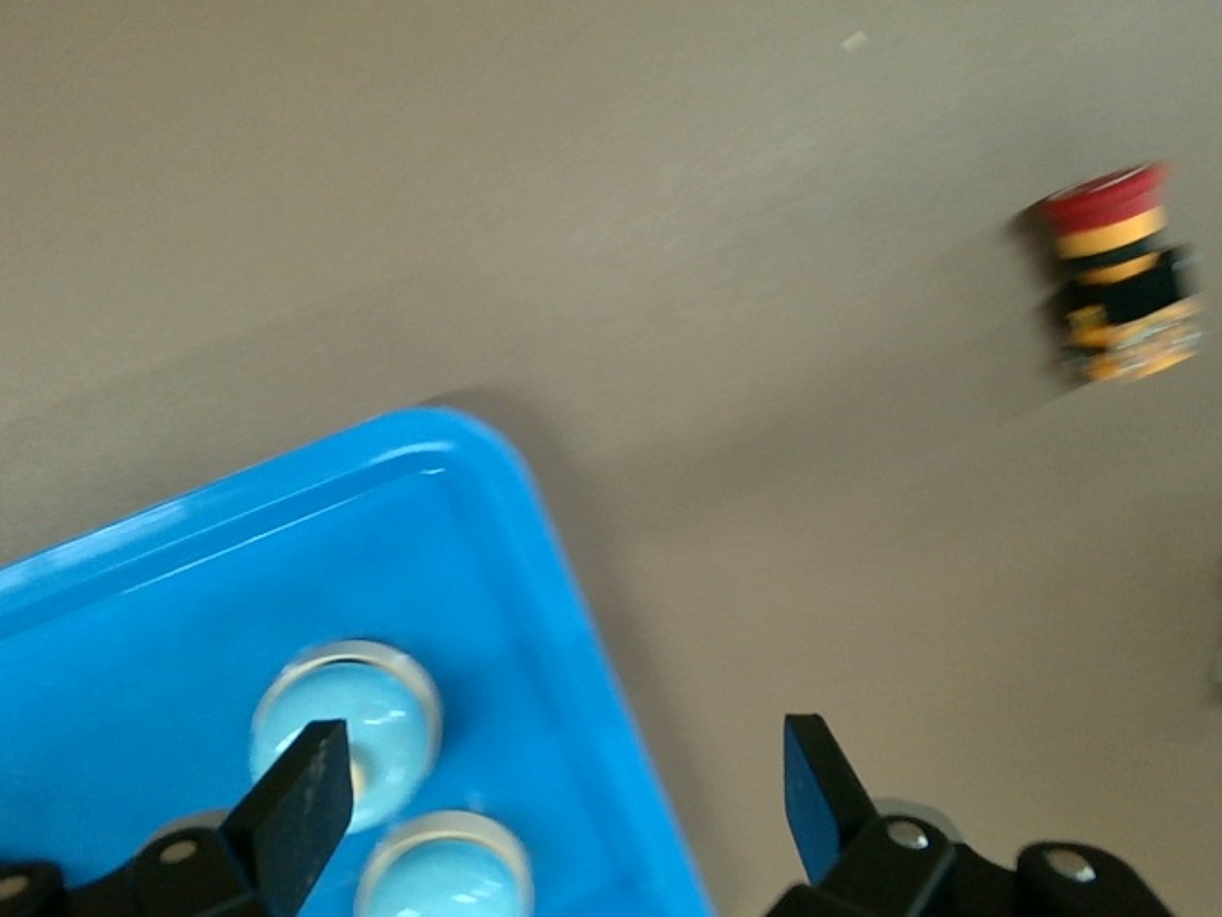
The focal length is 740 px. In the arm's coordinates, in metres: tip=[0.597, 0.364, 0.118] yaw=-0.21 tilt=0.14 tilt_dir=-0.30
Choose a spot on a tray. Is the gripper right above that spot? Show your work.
Tray: pixel (401, 533)
Where the gripper would land: (544, 601)
Error right in the image ~ -0.050 m
Error up in the image ~ 0.020 m
Image right, in the arm's axes = (cos(yaw), sin(yaw)) = (cos(-0.21), sin(-0.21)) = (0.978, -0.208)
Image up, in the arm's axes = (-sin(yaw), cos(yaw)) = (0.208, 0.978)
Move = error right * image right + error up * image up = -0.050 * (0.978, -0.208) + 0.020 * (0.208, 0.978) = (-0.045, 0.030) m
Target = tip + move = (0.597, 0.364) + (-0.045, 0.030) = (0.552, 0.394) m
Length of the move = sqrt((-0.045)**2 + 0.030**2) = 0.054 m
Lined up (within 0.02 m)? 0.054 >= 0.02, so no
